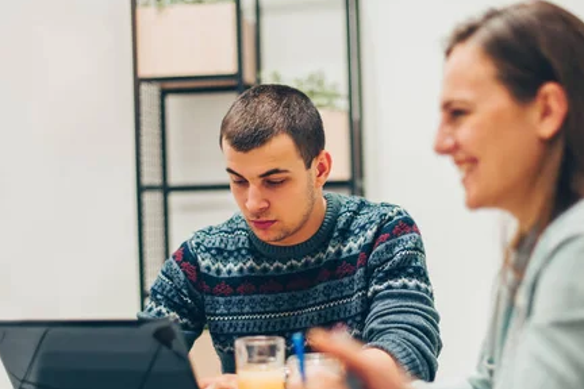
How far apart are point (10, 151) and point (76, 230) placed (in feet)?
1.33

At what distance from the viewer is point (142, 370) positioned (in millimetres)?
1082

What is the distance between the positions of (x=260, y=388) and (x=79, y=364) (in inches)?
11.2

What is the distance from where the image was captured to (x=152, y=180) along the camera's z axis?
3107mm

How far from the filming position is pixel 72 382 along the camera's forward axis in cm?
116

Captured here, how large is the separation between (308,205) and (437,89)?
1498mm

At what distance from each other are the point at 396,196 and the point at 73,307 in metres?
1.40

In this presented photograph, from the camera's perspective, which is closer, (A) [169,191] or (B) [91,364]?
(B) [91,364]

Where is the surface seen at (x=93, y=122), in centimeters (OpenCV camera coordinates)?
(-81, -30, 325)

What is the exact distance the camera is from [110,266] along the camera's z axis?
3.24 meters

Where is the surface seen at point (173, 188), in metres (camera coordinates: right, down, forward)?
(-0.46, -0.02, 3.07)

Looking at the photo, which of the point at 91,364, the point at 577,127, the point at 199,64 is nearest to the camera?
the point at 577,127

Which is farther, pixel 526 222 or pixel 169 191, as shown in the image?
pixel 169 191

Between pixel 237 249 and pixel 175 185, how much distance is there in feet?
4.53

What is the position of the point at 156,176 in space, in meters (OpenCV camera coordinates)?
(-0.54, -0.07, 3.13)

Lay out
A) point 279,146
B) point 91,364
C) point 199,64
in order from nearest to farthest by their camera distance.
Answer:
point 91,364 < point 279,146 < point 199,64

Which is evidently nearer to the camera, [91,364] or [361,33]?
[91,364]

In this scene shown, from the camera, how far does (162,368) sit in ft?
3.50

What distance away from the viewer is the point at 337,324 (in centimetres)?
170

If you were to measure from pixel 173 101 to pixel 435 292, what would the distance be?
128 cm

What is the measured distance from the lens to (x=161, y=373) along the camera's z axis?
3.52 ft

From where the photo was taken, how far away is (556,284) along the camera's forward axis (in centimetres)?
84

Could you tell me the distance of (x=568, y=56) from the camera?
940 mm
